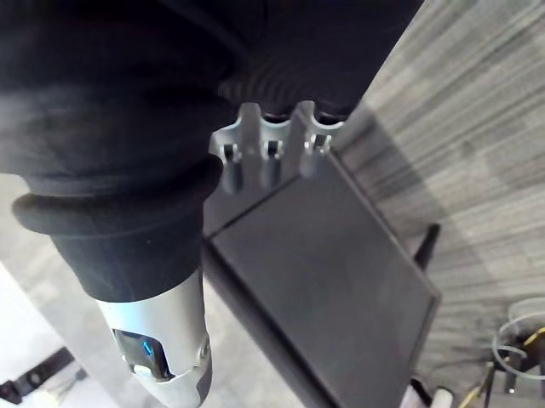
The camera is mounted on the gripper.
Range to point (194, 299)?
8.1 cm
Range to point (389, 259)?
52.2 cm
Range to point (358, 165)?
71.7 cm
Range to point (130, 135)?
4.8 cm
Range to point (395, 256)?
53.5 cm
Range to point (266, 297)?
37.2 cm
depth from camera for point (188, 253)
7.3 cm
